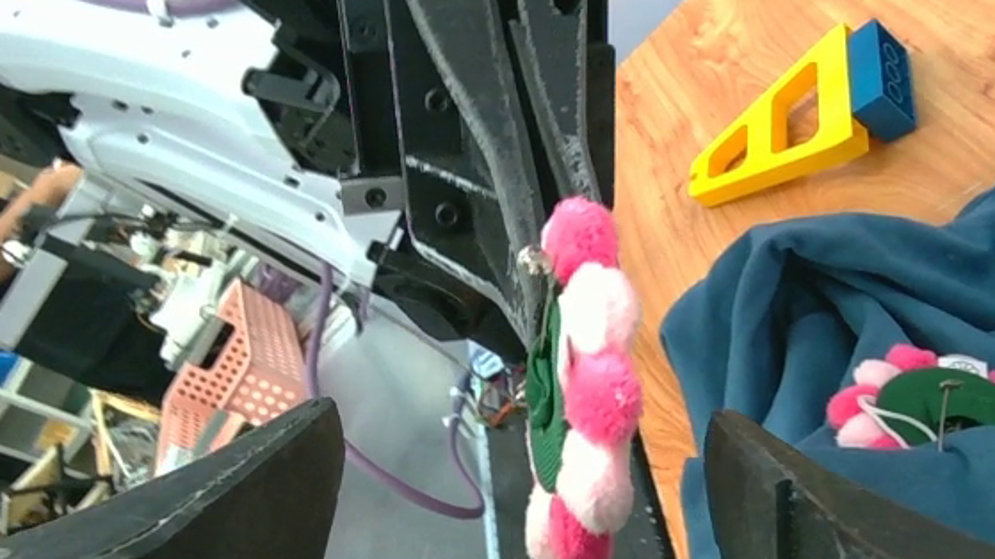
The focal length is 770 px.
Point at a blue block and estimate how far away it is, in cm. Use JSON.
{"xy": [876, 52], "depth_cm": 41.1}
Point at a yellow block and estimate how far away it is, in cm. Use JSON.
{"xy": [750, 159], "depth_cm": 46.6}
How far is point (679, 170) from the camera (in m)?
0.557
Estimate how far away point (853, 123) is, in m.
0.406
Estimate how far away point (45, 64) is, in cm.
37.4
